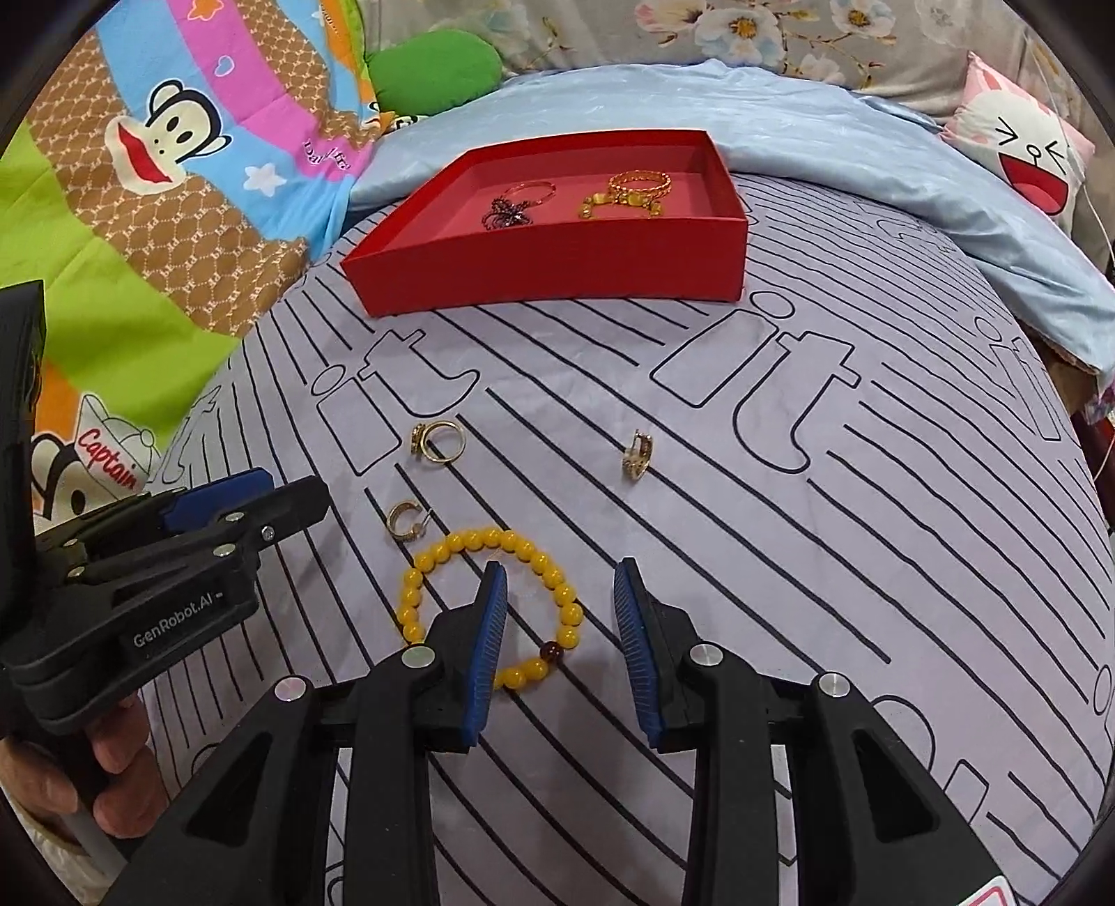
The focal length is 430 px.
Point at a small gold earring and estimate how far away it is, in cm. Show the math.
Location: (636, 455)
Edge pixels: (627, 477), (648, 435)
Apparent size = √((648 − 627)² + (477 − 435)²) = 47 px
Physical size ≈ 1.8 cm
Depth = focal length × physical size ÷ apparent size = 430 × 1.8 ÷ 47 = 16.5 cm
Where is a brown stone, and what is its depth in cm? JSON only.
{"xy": [437, 440], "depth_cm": 19.0}
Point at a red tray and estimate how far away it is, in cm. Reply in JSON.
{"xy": [558, 258], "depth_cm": 20.6}
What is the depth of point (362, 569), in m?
0.160
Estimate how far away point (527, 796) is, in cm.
10.4
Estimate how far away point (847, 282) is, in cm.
20.6
